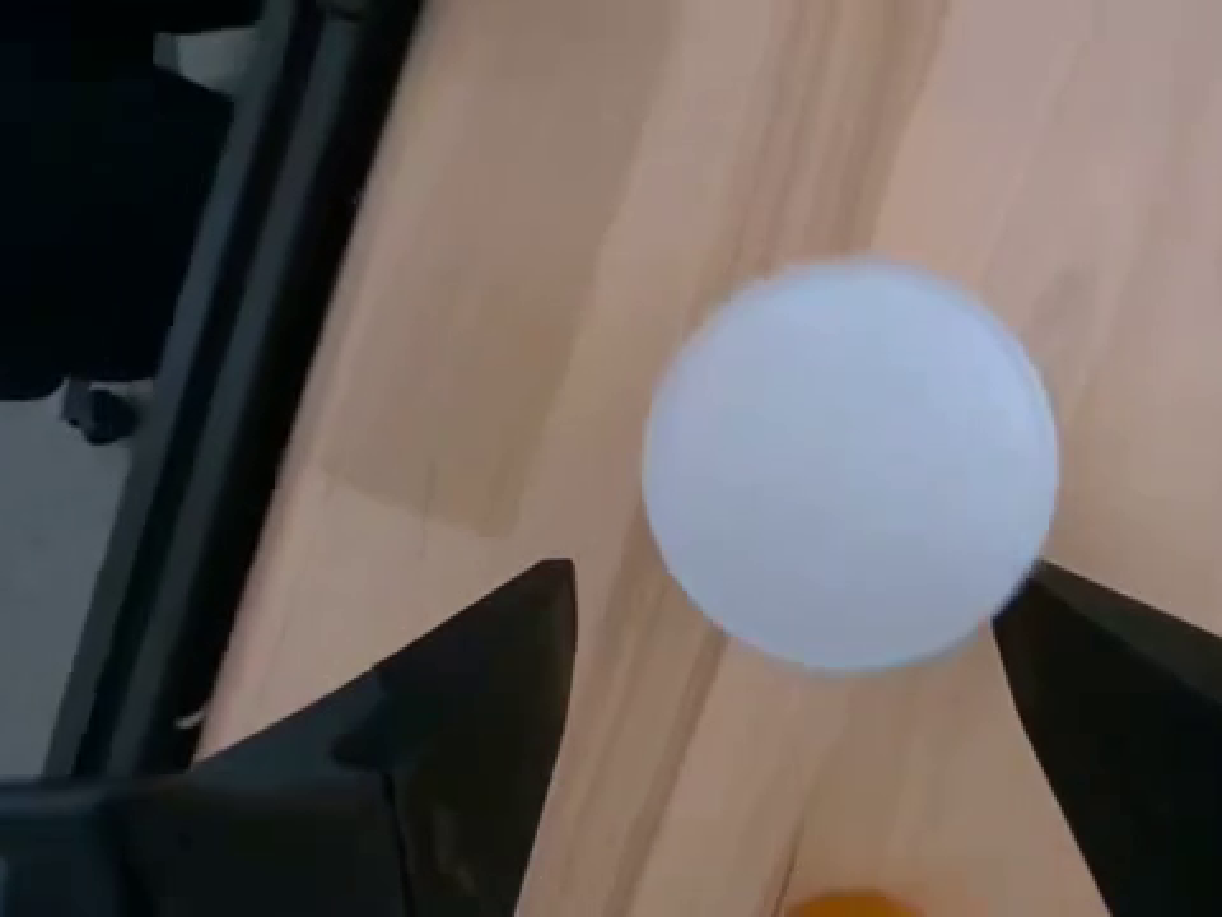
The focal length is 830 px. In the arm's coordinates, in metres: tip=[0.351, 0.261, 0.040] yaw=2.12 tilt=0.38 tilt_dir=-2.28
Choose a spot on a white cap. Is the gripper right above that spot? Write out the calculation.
White cap: pixel (851, 436)
Spot straight below the gripper: (798, 593)
Gap right in the picture ~ 0.006 m
Gap up in the picture ~ 0.021 m
Picture right, in the arm's axes = (cos(yaw), sin(yaw)) = (cos(2.12), sin(2.12)) = (-0.522, 0.853)
Picture up, in the arm's axes = (-sin(yaw), cos(yaw)) = (-0.853, -0.522)
Move = gap right * picture right + gap up * picture up = 0.006 * (-0.522, 0.853) + 0.021 * (-0.853, -0.522) = (-0.021, -0.006) m
Target = tip + move = (0.351, 0.261) + (-0.021, -0.006) = (0.330, 0.255) m
Length of the move = sqrt((-0.021)**2 + (-0.006)**2) = 0.022 m
Lined up (within 0.02 m)? 0.022 >= 0.02, so no
